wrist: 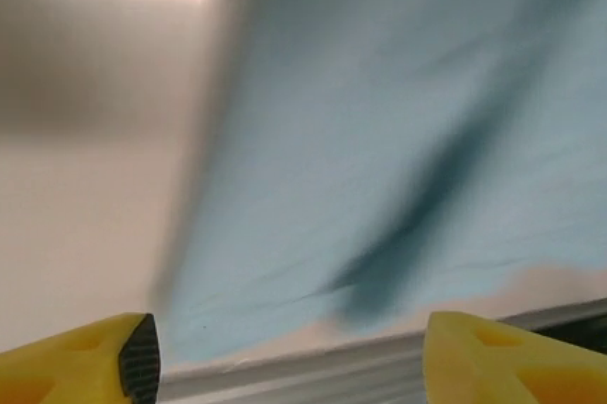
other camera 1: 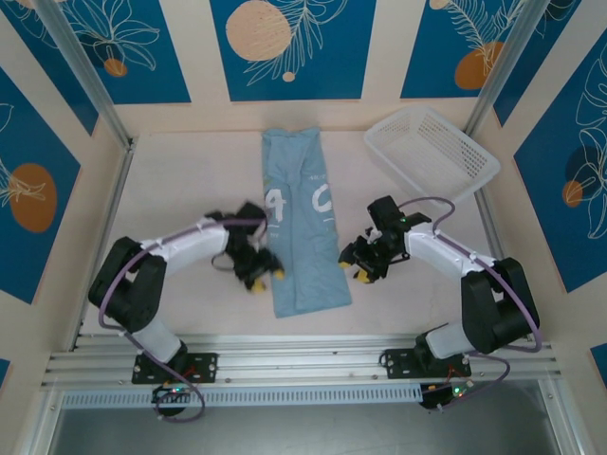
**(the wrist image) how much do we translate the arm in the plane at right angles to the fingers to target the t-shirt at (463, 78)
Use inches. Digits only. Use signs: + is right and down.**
[+1.7, -1.0]

